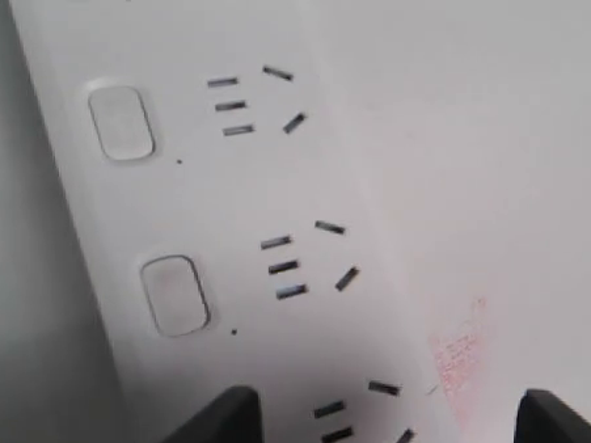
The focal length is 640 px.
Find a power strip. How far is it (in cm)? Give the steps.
Position in the image: (239, 269)
Edge pixels: (107, 327), (374, 229)
Apparent span = sqrt((374 - 107)^2 + (327 - 229)^2) = 284 px
True span: about 6.7 cm
Distance = focal length * true span / apparent span = 640 * 6.7 / 284 = 15.1 cm
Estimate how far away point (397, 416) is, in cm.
15.6
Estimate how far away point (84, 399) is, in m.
0.16
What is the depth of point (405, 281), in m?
0.20
